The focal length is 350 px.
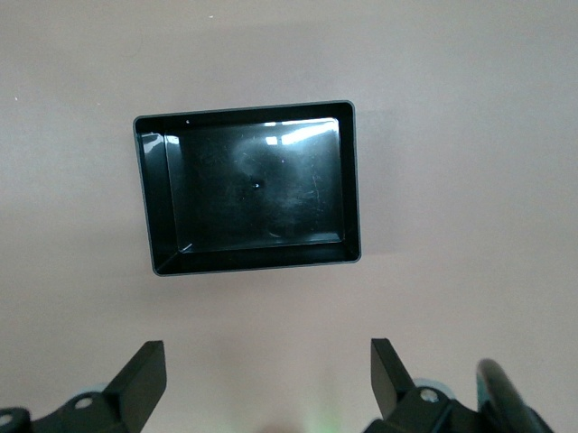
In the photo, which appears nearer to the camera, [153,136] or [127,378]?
[127,378]

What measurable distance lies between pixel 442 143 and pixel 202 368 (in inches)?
23.92

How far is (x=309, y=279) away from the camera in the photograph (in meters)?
0.644

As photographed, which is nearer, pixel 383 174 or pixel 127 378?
pixel 127 378

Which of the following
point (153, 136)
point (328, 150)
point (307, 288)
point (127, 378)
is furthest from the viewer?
point (307, 288)

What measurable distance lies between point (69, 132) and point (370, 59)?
53.3 centimetres

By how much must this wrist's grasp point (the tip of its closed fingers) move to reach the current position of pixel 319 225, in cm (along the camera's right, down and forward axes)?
(6.1, -4.7, 46.4)

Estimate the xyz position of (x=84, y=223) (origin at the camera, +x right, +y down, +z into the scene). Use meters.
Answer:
(-0.375, 0.010, 0.629)

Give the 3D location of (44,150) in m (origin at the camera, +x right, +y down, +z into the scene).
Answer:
(-0.433, -0.119, 0.607)

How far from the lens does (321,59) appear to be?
0.583 metres

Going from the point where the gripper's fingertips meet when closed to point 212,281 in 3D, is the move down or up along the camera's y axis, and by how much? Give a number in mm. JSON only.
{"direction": "down", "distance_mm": 59}

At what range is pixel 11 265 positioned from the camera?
63.9 centimetres

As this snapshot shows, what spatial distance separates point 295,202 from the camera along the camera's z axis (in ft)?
2.041

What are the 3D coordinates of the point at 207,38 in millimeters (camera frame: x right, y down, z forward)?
(-140, -300, 578)

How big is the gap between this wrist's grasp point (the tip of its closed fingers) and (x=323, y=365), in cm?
55.9

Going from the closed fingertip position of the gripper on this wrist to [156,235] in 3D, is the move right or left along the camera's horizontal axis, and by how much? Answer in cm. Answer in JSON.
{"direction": "left", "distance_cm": 20.0}

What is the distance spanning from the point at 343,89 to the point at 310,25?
0.117 m

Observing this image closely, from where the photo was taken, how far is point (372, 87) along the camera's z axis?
1.935 ft

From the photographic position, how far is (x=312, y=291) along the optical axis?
0.648m

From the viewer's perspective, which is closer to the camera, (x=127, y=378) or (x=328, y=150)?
(x=127, y=378)

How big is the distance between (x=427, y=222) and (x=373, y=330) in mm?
226

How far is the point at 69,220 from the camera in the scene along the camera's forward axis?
0.627 m

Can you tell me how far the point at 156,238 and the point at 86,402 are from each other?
0.469m

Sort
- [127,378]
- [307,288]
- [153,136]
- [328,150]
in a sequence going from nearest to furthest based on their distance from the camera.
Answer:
[127,378] < [153,136] < [328,150] < [307,288]

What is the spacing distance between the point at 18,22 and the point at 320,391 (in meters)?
0.840

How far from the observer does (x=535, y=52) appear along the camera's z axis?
57.9cm

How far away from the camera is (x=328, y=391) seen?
67.9 cm
